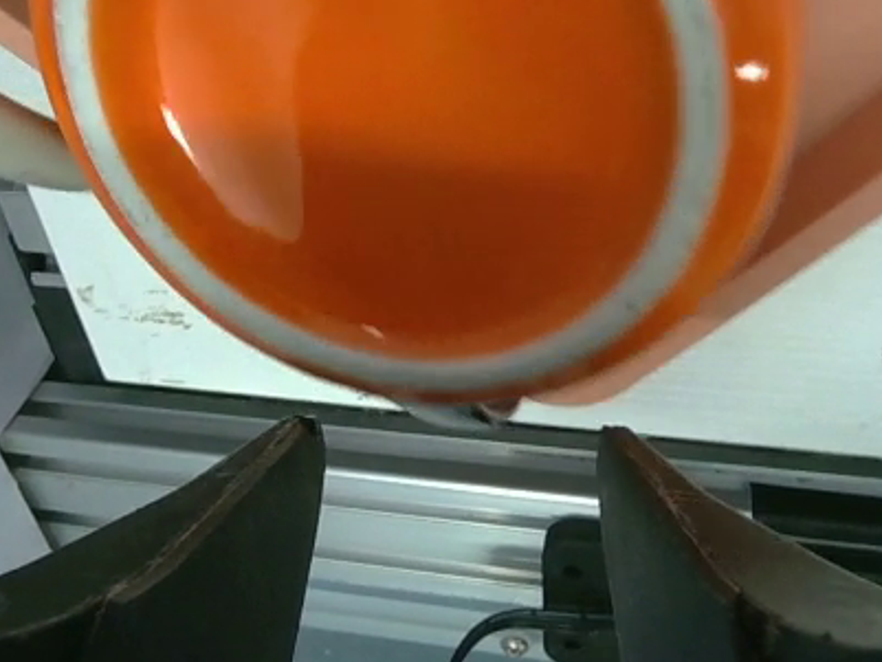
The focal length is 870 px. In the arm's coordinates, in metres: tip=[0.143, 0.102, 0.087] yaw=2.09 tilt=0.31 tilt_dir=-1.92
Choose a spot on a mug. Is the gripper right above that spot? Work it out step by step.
Mug: at (427, 80)
Where the gripper would land: (532, 223)
Gap right in the image ≈ 0.005 m, ignoring height (the point only appears left of the landing spot because of the viewpoint)
Gap up in the image ≈ 0.072 m
Image right, in the arm's axes = (cos(yaw), sin(yaw)) = (cos(2.09), sin(2.09)) = (-0.496, 0.868)
Image up, in the arm's axes = (-sin(yaw), cos(yaw)) = (-0.868, -0.496)
Move = gap right × image right + gap up × image up = 0.005 × (-0.496, 0.868) + 0.072 × (-0.868, -0.496) = (-0.065, -0.031) m
Target = tip + move = (0.143, 0.102) + (-0.065, -0.031) = (0.078, 0.071) m
Length of the move = √((-0.065)² + (-0.031)²) = 0.072 m
Lined up (within 0.02 m)? 0.072 ≥ 0.02, so no
